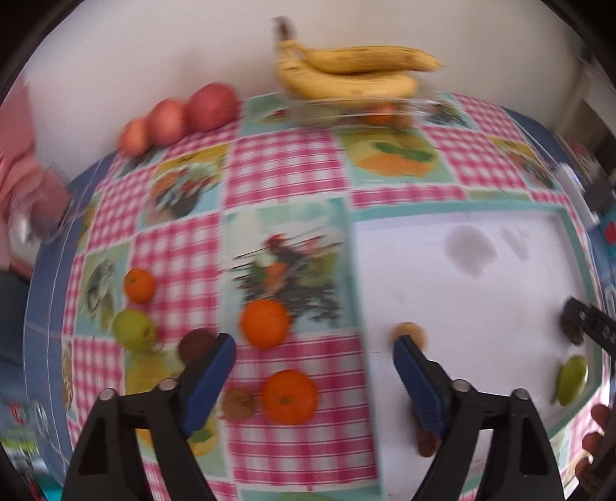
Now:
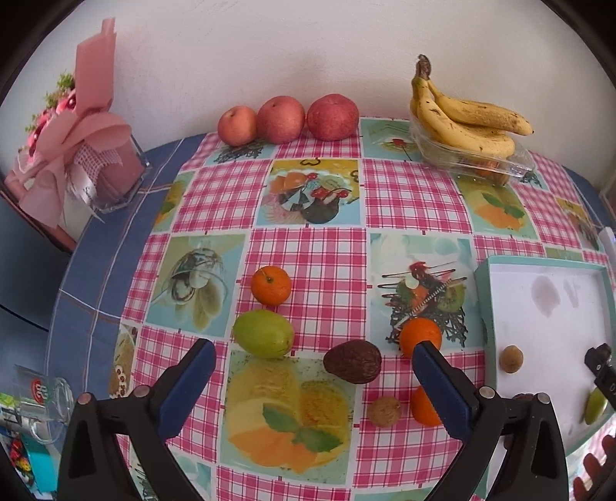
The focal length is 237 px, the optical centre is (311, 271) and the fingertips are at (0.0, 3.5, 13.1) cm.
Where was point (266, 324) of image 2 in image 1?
[127, 321]
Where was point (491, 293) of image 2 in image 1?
[358, 258]
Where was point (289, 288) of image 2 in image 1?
[153, 285]
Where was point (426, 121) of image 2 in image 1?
[288, 82]
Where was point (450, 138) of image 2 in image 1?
[312, 91]
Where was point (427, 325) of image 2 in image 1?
[265, 307]
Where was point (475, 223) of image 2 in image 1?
[356, 177]
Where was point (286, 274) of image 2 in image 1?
[149, 272]
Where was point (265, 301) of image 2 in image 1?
[139, 301]
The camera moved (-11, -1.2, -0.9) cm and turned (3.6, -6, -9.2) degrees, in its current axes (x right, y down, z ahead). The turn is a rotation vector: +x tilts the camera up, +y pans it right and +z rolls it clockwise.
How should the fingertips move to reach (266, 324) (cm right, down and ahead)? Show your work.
Same point in image 1: (127, 321)
Lens distortion: too large to triangulate
Depth: about 17.4 cm
Right of the camera: about -3.5 cm
Down from the camera: about 4.0 cm
From the fingertips = (right, down, depth) - fingertips = (-3.5, 4.0, 17.4) - (0.0, 3.5, 13.1) = (-3.5, 0.5, 4.3) cm
If I closed now, would that point be between the fingertips? no
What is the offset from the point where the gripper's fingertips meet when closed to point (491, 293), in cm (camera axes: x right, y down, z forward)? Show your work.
Same point in image 1: (358, 258)
Lens distortion: too large to triangulate
Depth: about 16.0 cm
Right of the camera: about 15.4 cm
Down from the camera: about 1.9 cm
From the fingertips = (right, down, depth) - fingertips = (15.4, 1.9, 16.0) - (0.0, 3.5, 13.1) = (15.4, -1.6, 2.9) cm
If I closed now, would that point be between the fingertips? no
